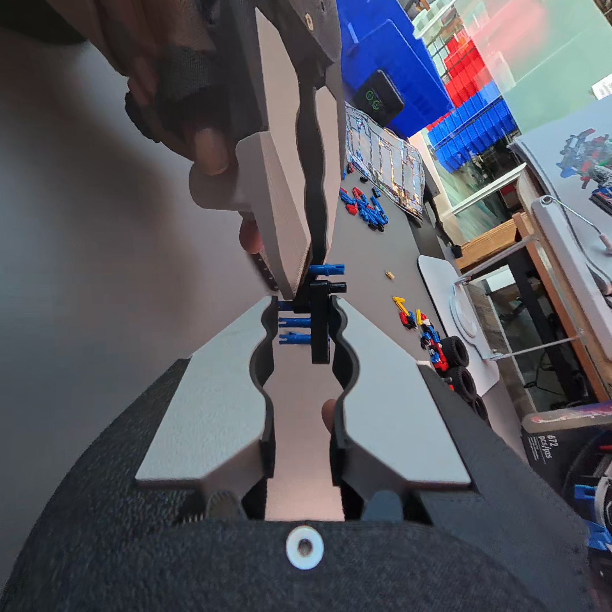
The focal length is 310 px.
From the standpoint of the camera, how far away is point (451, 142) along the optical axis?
459.6 cm

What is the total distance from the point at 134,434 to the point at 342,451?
0.156 ft

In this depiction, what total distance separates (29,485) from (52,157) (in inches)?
6.21

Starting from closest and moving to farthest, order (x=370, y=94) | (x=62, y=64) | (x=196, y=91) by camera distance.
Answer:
1. (x=196, y=91)
2. (x=62, y=64)
3. (x=370, y=94)

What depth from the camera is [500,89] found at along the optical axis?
158.33 inches

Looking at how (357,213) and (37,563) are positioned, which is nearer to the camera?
(37,563)

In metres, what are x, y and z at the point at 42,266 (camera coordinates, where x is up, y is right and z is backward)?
(0.017, -0.120, -0.146)

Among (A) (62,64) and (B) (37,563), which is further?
(A) (62,64)

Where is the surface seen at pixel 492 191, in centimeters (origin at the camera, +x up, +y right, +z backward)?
(130.5, 217.1, -376.1)

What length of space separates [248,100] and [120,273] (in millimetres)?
110

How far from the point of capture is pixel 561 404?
258.5 centimetres

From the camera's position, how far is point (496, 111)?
4.23 m

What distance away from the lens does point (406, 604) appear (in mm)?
41

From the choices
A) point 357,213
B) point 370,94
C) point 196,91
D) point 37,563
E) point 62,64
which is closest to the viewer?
point 37,563

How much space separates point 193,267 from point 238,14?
0.13m

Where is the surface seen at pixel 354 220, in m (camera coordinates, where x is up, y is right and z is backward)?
(0.101, 0.060, -0.393)

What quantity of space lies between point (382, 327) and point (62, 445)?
0.28m

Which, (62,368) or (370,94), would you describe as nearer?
(62,368)

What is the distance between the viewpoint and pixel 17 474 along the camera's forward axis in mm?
110

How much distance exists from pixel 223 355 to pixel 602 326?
1.431 feet

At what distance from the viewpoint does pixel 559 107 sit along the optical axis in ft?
11.86

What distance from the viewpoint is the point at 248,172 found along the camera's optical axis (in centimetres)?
12.3

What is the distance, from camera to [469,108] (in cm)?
446.9
